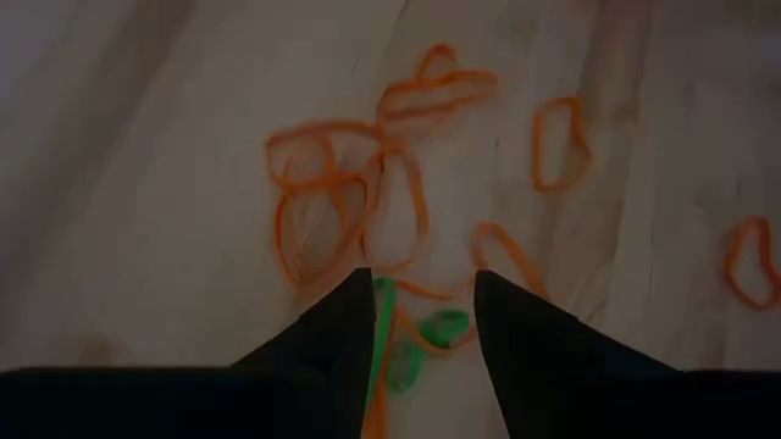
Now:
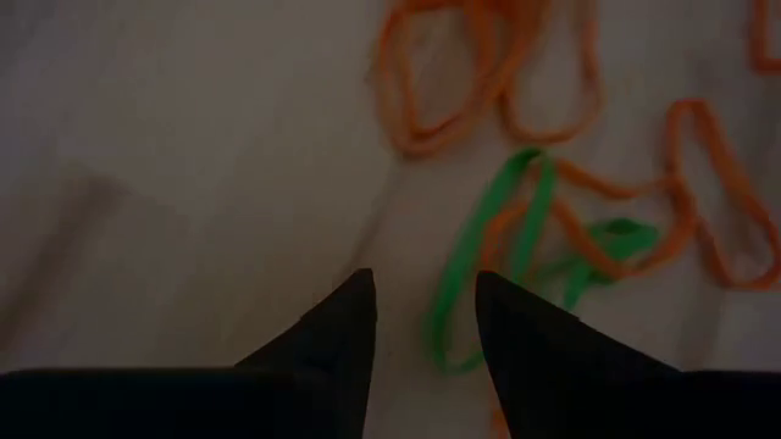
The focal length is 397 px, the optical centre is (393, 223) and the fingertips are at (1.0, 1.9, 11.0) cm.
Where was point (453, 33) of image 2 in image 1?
[325, 202]
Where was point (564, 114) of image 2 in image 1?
[404, 248]
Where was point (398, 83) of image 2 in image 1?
[289, 242]
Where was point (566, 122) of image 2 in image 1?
[407, 257]
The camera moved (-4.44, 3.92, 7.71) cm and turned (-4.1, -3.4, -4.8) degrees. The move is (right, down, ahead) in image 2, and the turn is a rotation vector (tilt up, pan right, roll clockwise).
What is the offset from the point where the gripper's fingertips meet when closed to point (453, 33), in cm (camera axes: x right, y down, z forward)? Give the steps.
Match in image 1: (325, 202)
Lens distortion: small
With the camera's turn undone = (325, 202) rotated by (4.1, 3.4, 4.8) degrees = (352, 169)
Parallax in y = 169 − 33 = 136 px
Pixels from centre = 169 − 223 = -54 px
Depth = (focal length × move down − pixels from centre × move ahead) / parallax = (397 × 3.92 − (-54) × 7.71) / 136 = (1556.24 − (-416.34)) / 136 = 1972.58 / 136 = 14.5 cm
Right of the camera = (x − centre x) × depth / focal length = (453 − 393) × 14.5 / 397 = 2.2 cm
Down from the camera = (y − centre y) × depth / focal length = (33 − 223) × 14.5 / 397 = -6.9 cm
From the fingertips = (right, down, depth) − fingertips = (2.2, -6.9, 14.5) − (1.0, 1.9, 11.0) = (1.2, -8.8, 3.5) cm
Between the fingers? no
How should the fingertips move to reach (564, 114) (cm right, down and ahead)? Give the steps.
Match in image 1: (404, 248)
Lens distortion: small
With the camera's turn undone = (404, 248) rotated by (4.1, 3.4, 4.8) degrees = (427, 221)
Parallax in x = 427 − 564 = -137 px
Pixels from centre = 427 − 393 = 34 px
Depth = (focal length × move right − pixels from centre × move ahead) / parallax = (397 × (-4.44) − 34 × 7.71) / (-137) = (-1762.68 − 262.14) / (-137) = -2024.82 / (-137) = 14.8 cm
Right of the camera = (x − centre x) × depth / focal length = (564 − 393) × 14.8 / 397 = 6.4 cm
Down from the camera = (y − centre y) × depth / focal length = (114 − 223) × 14.8 / 397 = -4.1 cm
From the fingertips = (right, down, depth) − fingertips = (6.4, -4.1, 14.8) − (1.0, 1.9, 11.0) = (5.4, -6.0, 3.8) cm
Between the fingers? no
